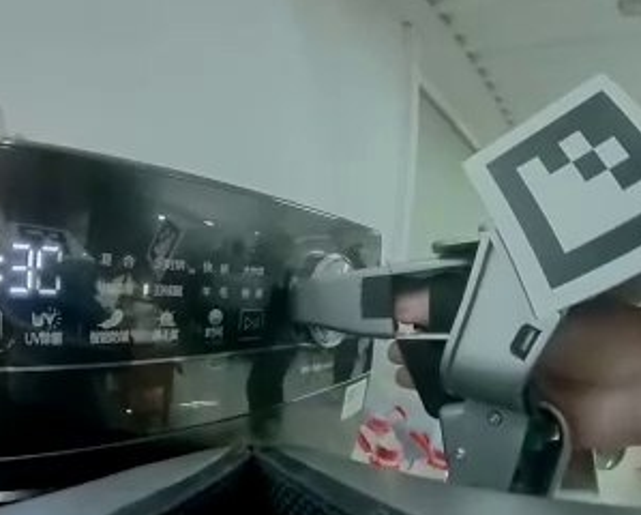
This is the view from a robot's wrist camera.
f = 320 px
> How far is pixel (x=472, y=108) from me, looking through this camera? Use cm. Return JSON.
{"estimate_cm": 299.6}
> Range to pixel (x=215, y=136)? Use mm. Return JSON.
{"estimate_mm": 974}
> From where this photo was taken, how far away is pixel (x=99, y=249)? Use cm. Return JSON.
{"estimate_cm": 11.4}
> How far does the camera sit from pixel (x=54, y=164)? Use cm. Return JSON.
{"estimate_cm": 9.9}
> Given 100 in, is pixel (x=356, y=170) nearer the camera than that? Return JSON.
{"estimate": true}
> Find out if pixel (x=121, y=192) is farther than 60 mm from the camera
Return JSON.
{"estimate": true}
